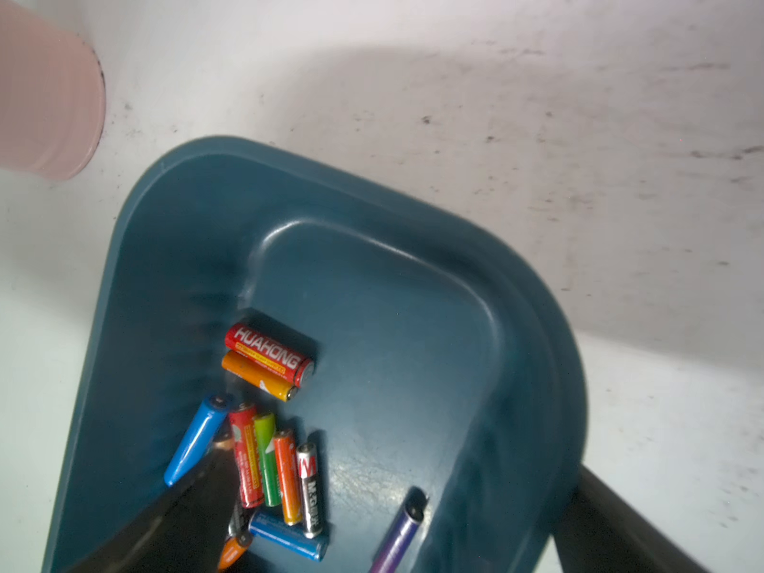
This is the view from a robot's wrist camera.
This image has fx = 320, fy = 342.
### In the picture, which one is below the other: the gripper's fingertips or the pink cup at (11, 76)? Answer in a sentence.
The gripper's fingertips appear below the pink cup at (11, 76) in the picture.

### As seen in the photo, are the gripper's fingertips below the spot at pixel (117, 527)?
No.

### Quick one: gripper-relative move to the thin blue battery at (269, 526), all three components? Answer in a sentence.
From the current fingertip position, the thin blue battery at (269, 526) is reached by moving 0.060m to the left, 0.098m down and 0.038m forward.

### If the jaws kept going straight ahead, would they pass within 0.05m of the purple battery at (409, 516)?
No

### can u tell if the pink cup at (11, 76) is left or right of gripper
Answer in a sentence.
The side of the gripper that the pink cup at (11, 76) is on is the left.

